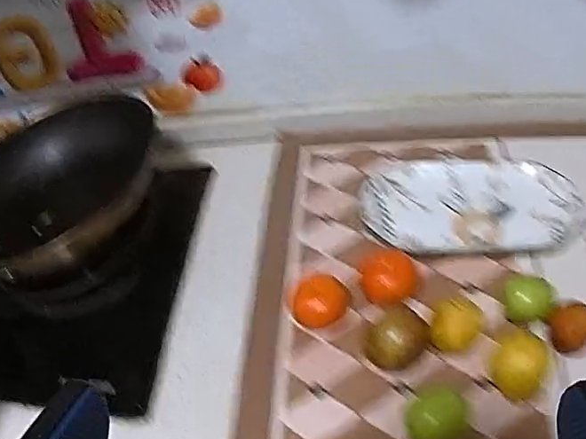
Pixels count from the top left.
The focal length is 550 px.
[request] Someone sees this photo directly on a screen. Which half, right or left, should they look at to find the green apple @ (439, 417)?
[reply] right
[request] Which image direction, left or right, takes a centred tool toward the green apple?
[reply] right
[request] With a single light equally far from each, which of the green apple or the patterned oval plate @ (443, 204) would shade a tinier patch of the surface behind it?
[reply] the green apple
